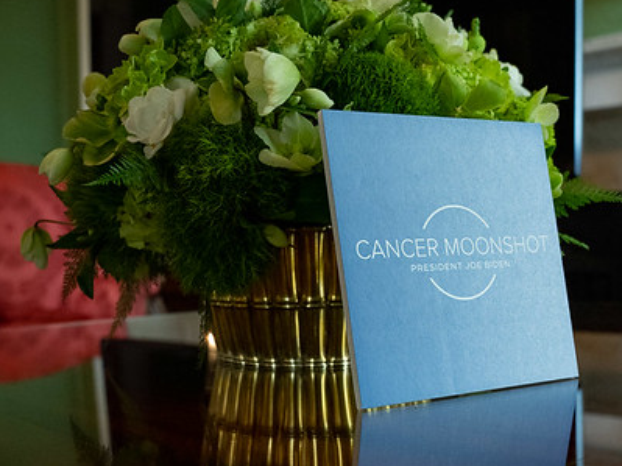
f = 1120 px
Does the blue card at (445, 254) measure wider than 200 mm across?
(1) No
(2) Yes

1

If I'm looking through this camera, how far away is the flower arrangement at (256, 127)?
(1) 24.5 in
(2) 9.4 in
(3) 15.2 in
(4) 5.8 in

1

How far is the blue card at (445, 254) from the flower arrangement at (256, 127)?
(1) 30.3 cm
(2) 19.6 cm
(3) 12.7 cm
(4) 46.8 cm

3

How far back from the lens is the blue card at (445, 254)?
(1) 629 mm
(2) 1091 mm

1

